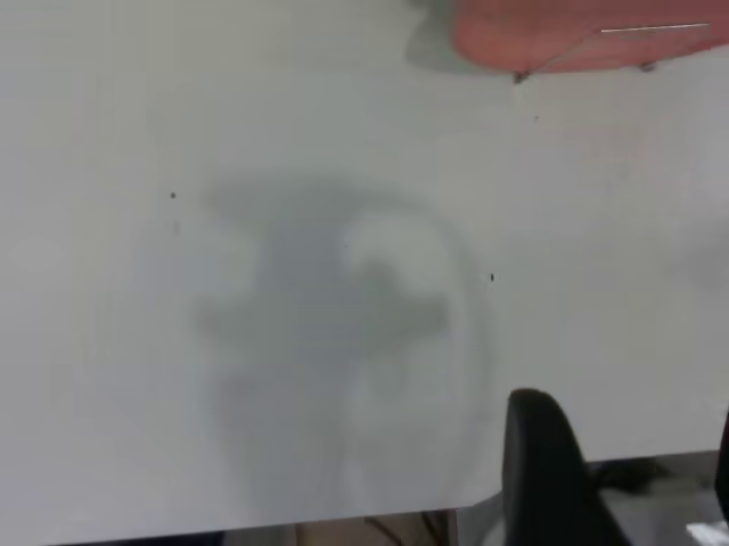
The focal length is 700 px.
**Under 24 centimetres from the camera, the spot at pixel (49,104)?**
no

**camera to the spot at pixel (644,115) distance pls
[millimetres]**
Somewhere near 463 millimetres.

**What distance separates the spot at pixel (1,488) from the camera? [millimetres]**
Looks like 464 millimetres.

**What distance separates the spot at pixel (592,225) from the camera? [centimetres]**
46.7 centimetres, roughly.

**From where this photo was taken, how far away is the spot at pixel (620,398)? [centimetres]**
I'd say 47.6 centimetres.

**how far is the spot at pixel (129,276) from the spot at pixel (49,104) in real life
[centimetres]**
About 11.9 centimetres apart.

